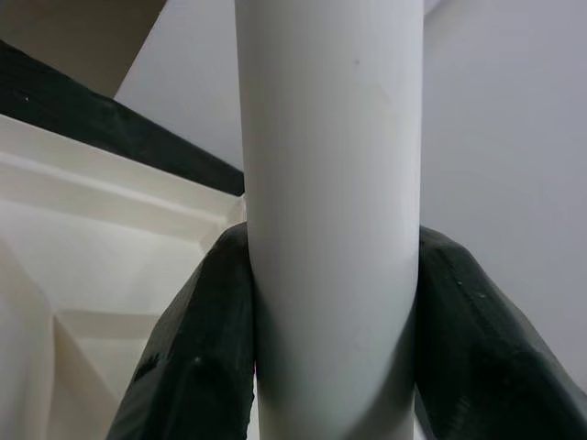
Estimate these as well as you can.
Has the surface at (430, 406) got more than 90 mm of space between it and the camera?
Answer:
no
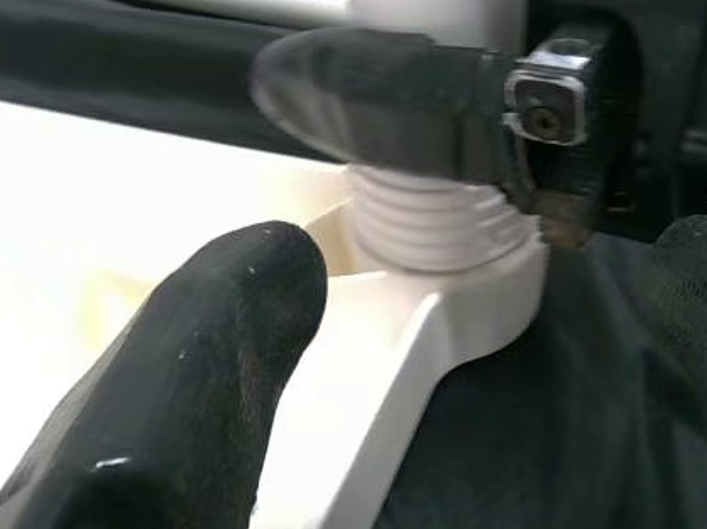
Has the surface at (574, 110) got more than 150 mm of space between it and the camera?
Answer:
no
